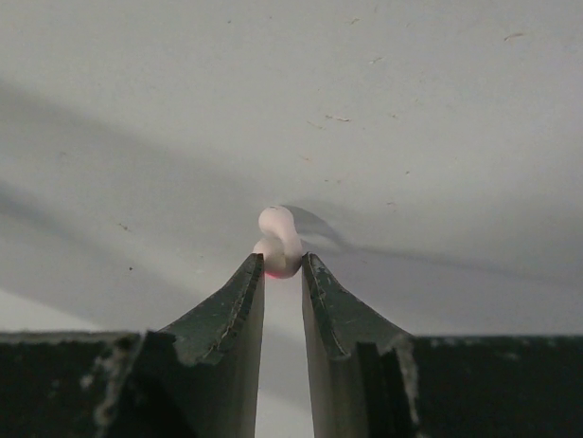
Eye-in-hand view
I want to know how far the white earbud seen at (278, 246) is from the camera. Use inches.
It's roughly 6.3 in from the lens.
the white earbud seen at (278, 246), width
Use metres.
My estimate is 0.016 m.
